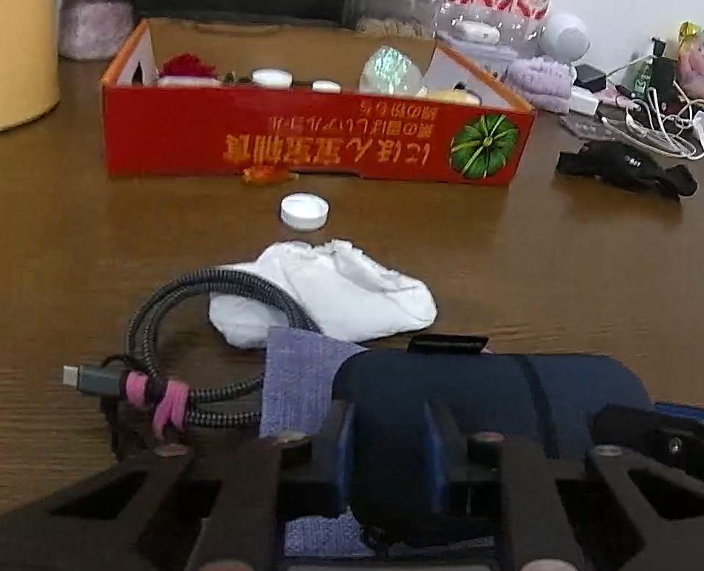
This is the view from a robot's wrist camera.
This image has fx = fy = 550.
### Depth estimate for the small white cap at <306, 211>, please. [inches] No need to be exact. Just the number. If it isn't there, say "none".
14

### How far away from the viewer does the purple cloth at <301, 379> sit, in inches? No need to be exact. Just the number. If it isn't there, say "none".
9

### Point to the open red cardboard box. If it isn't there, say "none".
<315, 143>

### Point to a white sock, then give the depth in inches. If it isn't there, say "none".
<330, 294>, 11in

